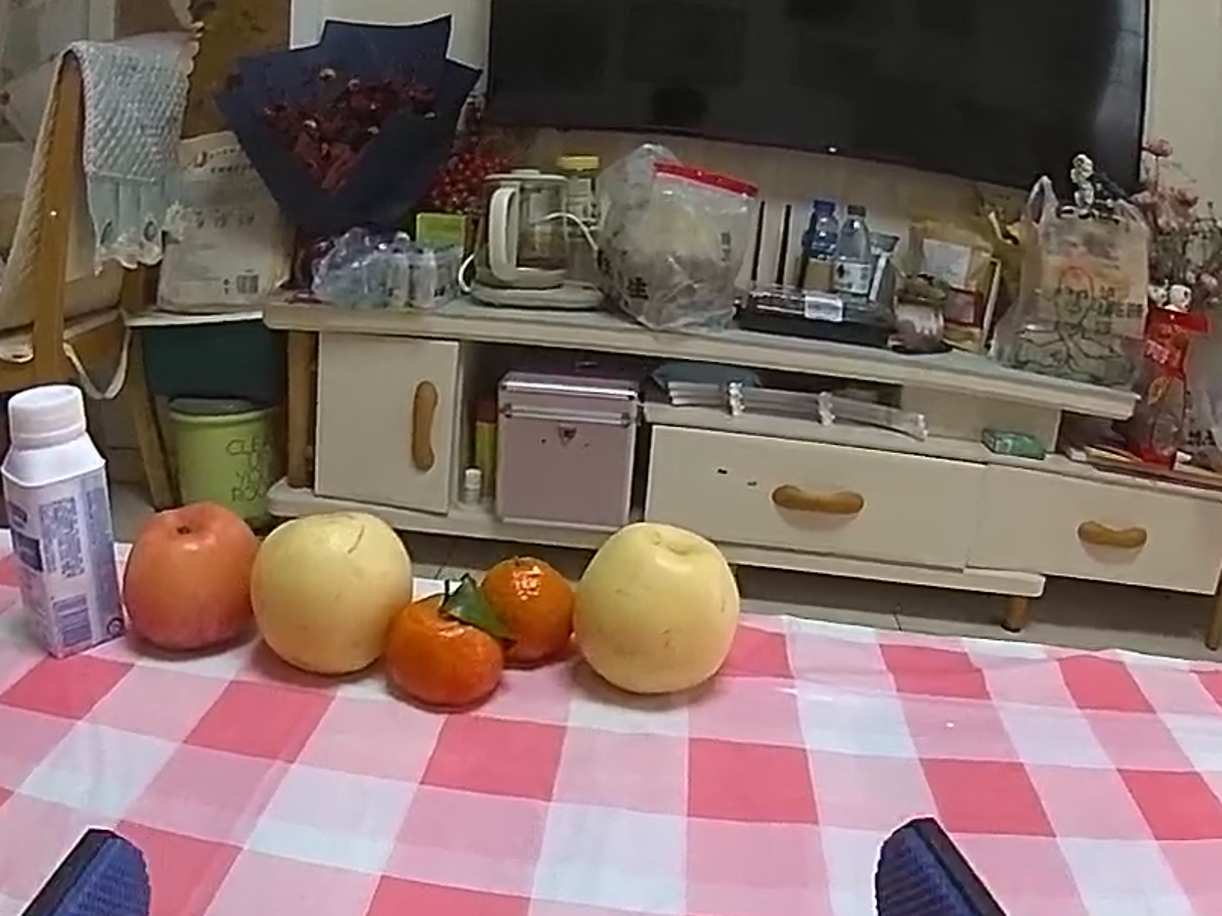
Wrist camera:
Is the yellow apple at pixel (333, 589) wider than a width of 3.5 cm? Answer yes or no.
Yes
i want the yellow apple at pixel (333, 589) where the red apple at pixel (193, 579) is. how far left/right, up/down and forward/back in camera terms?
Left 7.6 cm / up 0.5 cm / forward 1.8 cm
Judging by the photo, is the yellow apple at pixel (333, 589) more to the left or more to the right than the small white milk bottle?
Right
